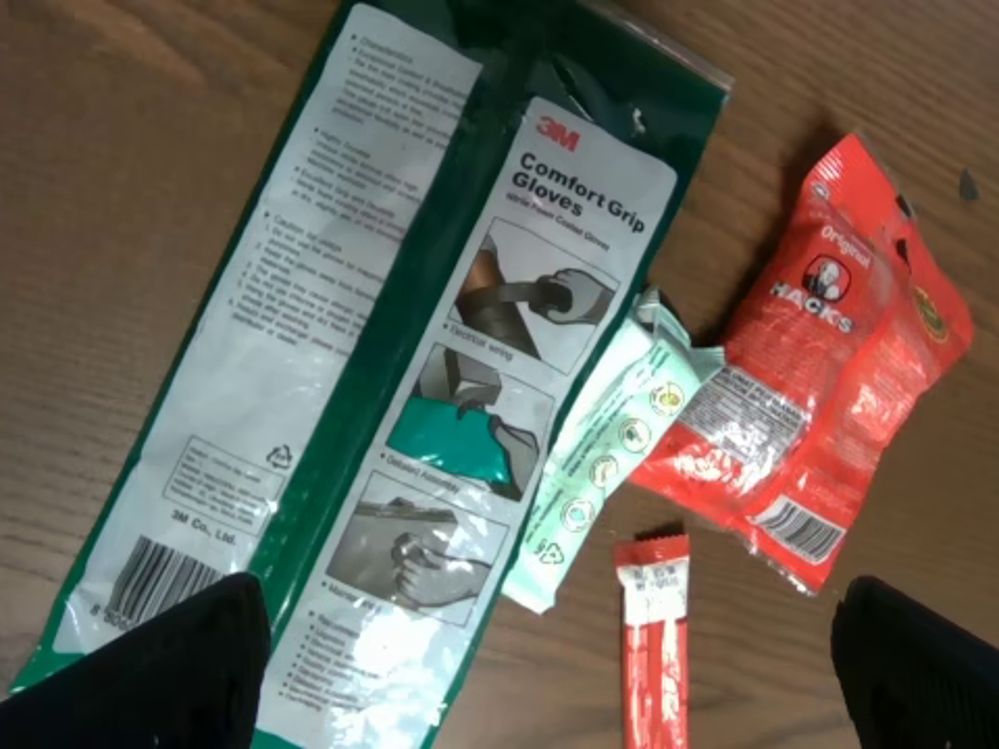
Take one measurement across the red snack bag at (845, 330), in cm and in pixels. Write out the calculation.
True size ≈ 15.4 cm
Endpoints: (724, 527), (913, 221)
Apparent size = √((913 − 724)² + (527 − 221)²) = 360 px
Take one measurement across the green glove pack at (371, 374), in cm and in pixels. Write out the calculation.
True size ≈ 12.7 cm
Endpoints: (207, 296), (545, 457)
Apparent size = √((545 − 207)² + (457 − 296)²) = 374 px
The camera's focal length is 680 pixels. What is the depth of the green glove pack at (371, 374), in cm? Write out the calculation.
Distance = focal length × true size ÷ apparent size = 680 × 12.7 ÷ 374 = 23.1 cm
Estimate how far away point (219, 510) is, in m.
0.226
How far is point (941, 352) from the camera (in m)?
0.285
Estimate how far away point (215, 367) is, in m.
0.226
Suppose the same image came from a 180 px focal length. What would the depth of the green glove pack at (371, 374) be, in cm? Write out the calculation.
Distance = focal length × true size ÷ apparent size = 180 × 12.7 ÷ 374 = 6.1 cm
